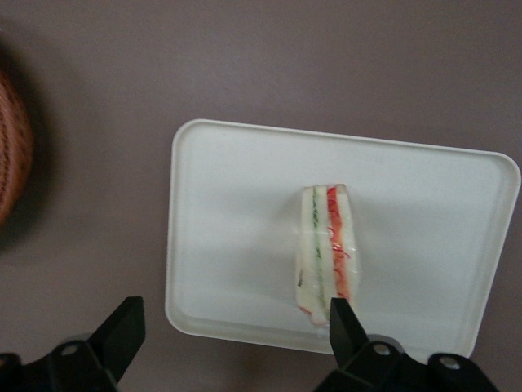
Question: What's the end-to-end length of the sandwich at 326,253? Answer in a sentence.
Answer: It comes to about 151 mm.

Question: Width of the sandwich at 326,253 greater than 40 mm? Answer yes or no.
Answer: Yes

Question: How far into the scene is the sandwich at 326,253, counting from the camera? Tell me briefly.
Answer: Roughly 312 mm from the viewpoint.

